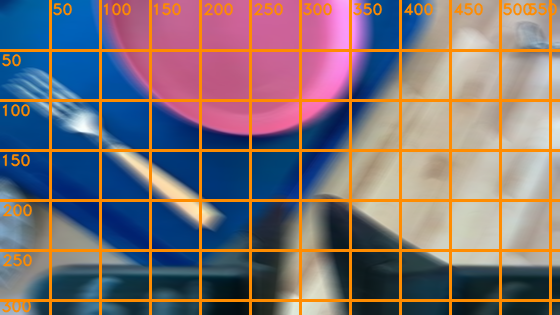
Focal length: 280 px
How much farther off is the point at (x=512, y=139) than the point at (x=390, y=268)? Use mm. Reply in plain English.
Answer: Roughly 338 millimeters farther from the camera.
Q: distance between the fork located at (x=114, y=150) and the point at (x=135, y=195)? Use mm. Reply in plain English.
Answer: That's roughly 45 millimeters.
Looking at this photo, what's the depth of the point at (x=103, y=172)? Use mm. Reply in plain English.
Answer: Approximately 257 millimeters.
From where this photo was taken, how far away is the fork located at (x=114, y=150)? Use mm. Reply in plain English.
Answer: Roughly 253 millimeters from the viewpoint.
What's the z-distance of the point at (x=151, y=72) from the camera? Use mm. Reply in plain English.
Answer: I'd say 251 millimeters.
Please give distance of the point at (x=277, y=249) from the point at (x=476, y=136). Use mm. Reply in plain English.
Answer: About 413 millimeters apart.
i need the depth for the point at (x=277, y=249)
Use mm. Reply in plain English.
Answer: The camera is 65 millimeters from the point at (x=277, y=249).
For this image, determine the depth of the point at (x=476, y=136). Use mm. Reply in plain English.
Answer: 379 millimeters, roughly.
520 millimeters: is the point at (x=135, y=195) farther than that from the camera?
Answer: nope
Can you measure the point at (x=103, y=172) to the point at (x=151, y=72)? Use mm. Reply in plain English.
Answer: My estimate is 101 millimeters.
